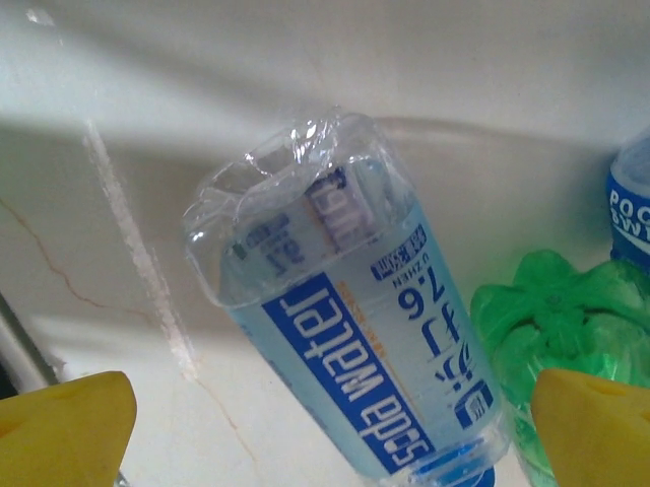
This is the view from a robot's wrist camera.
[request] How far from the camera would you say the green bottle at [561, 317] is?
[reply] Roughly 12.9 cm.
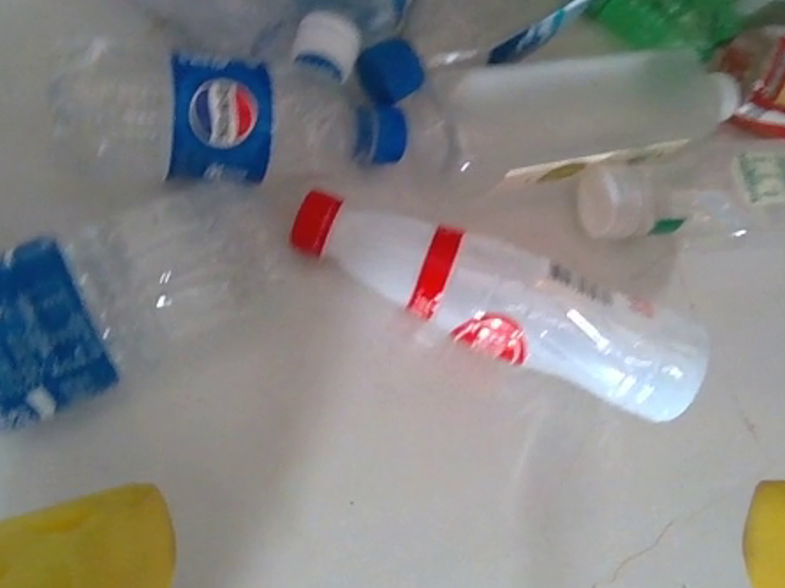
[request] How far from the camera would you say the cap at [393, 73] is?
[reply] Roughly 34.1 cm.
